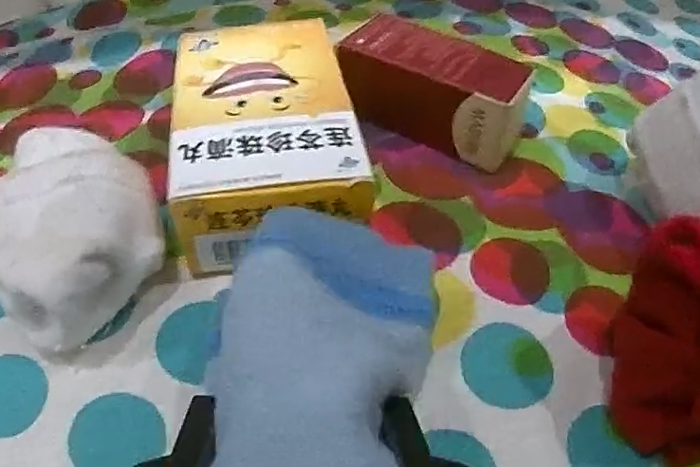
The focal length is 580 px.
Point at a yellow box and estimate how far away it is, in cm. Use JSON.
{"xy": [267, 134], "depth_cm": 15.1}
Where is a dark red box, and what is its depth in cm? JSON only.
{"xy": [437, 91], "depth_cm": 17.3}
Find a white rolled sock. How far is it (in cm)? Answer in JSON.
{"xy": [67, 248], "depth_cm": 12.6}
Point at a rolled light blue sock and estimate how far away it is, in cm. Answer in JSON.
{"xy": [309, 457], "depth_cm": 9.2}
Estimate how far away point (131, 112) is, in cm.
21.0
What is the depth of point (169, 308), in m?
0.153
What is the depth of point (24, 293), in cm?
12.2
